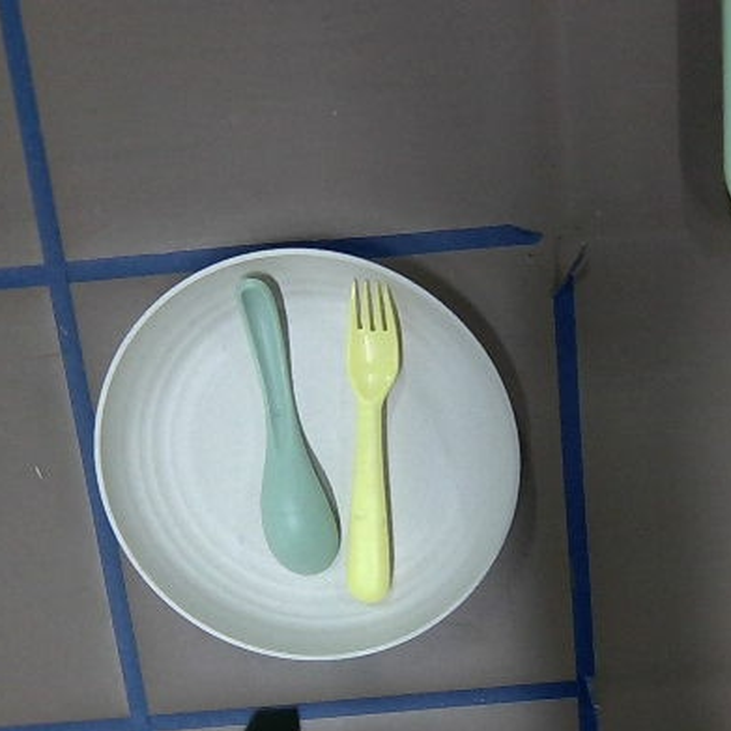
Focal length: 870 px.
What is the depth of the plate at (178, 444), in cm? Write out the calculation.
Real size ≈ 20.0 cm
Edges: (96, 453), (518, 453)
Apparent size = 518 − 96 = 422 px
Distance from the camera = focal length × real size / apparent size = 870 × 20.0 / 422 = 41.2 cm
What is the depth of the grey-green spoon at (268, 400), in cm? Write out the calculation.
Real size ≈ 15.1 cm
Edges: (239, 282), (312, 573)
Apparent size = √((312 − 239)² + (573 − 282)²) = 300 px
Distance from the camera = focal length × real size / apparent size = 870 × 15.1 / 300 = 43.8 cm
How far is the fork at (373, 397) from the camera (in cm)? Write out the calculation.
Real size ≈ 15.9 cm
Edges: (373, 283), (373, 601)
Apparent size = 601 − 283 = 318 px
Distance from the camera = focal length × real size / apparent size = 870 × 15.9 / 318 = 43.5 cm
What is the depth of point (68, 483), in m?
0.439
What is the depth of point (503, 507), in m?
0.429
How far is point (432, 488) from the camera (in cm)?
44.5
